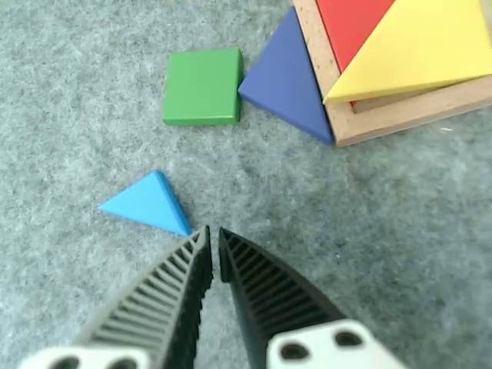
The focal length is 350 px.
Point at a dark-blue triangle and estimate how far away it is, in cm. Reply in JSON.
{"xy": [288, 81], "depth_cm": 16.4}
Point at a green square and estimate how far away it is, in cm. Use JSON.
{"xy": [201, 86], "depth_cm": 17.5}
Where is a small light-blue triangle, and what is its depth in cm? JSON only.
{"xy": [150, 203], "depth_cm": 17.2}
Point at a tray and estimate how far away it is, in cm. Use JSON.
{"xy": [400, 115], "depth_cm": 14.7}
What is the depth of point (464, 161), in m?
0.15
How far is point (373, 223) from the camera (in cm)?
15.5
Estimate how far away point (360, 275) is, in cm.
15.3
